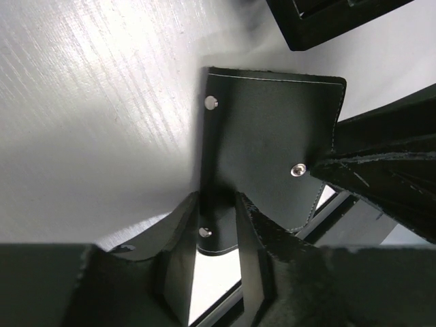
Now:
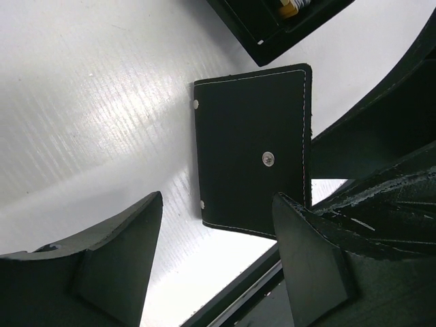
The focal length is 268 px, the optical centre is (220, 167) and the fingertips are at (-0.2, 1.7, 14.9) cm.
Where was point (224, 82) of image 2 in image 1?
[250, 79]
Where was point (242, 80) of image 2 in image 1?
[273, 81]
